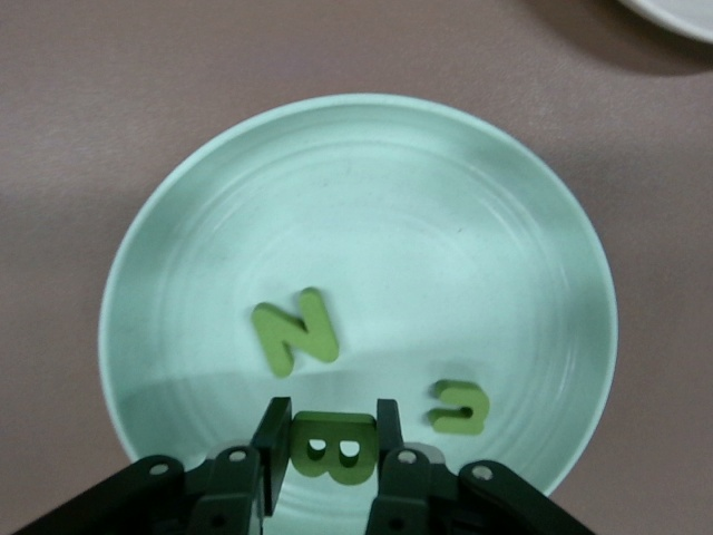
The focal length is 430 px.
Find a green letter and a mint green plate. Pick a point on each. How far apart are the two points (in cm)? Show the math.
Green letter: at (281, 331), depth ≈ 17.6 cm
Mint green plate: at (453, 261), depth ≈ 18.1 cm
Difference in the image plane ≈ 7.7 cm
Depth difference = 18.1 - 17.6 = 0.5 cm
Straight-line distance = sqrt(difference in the image plane^2 + depth difference^2) = sqrt(7.7^2 + 0.5^2) = 7.7 cm
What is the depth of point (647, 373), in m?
0.203
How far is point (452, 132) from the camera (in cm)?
15.2
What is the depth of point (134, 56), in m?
0.161
